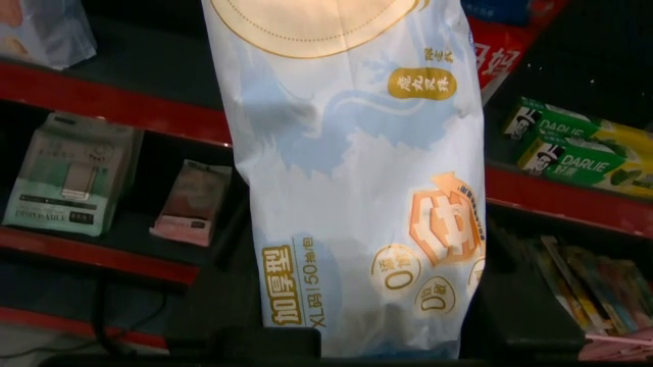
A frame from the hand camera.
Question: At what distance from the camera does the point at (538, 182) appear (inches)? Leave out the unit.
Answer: 14.9

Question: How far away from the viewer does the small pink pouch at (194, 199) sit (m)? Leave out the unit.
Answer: 0.767

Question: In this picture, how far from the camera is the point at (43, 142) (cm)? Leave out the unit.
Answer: 69.9

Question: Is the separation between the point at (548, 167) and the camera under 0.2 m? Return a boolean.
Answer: False

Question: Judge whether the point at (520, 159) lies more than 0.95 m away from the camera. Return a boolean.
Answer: False

